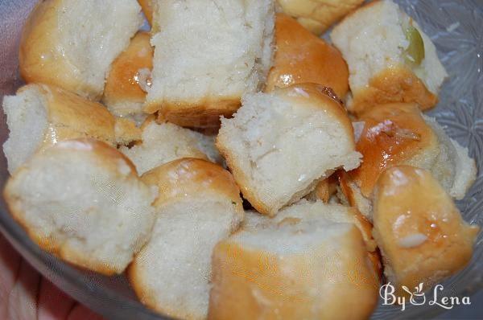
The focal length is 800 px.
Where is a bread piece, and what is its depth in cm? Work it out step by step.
Pixel: (286, 143)
Edge pixels: (233, 172), (345, 112)
Span in pixels = √((345 - 233)² + (172 - 112)²) = 127 px
Real span ≈ 4.6 cm
Depth = focal length × real span / span in pixels = 800 × 4.6 / 127 = 29.0 cm
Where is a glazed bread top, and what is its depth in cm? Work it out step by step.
Pixel: (305, 59)
Edge pixels: (275, 38), (348, 88)
Span in pixels = √((348 - 275)² + (88 - 38)²) = 88 px
Real span ≈ 3.5 cm
Depth = focal length × real span / span in pixels = 800 × 3.5 / 88 = 31.8 cm
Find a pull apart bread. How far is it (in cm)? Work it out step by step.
Pixel: (83, 205)
Edge pixels: (18, 170), (146, 239)
Span in pixels = √((146 - 18)² + (239 - 170)²) = 145 px
Real span ≈ 4.8 cm
Depth = focal length × real span / span in pixels = 800 × 4.8 / 145 = 26.5 cm
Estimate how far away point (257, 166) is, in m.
0.29
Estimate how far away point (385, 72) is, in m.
0.32
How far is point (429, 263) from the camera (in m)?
0.27
